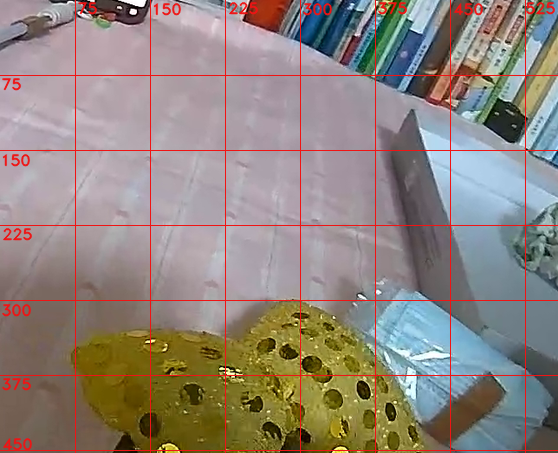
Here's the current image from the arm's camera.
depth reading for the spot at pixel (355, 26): 54.9 cm
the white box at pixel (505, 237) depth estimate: 40.2 cm
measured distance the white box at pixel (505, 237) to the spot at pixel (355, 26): 24.6 cm
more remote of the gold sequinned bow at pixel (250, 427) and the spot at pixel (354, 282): the spot at pixel (354, 282)
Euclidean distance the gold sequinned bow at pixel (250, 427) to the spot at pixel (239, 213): 16.9 cm
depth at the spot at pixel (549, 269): 36.8 cm
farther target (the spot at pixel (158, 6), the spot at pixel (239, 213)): the spot at pixel (158, 6)
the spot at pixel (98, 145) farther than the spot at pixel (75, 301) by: 8.4 cm
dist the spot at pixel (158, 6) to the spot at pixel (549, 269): 34.7 cm
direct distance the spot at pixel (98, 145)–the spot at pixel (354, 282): 13.5 cm
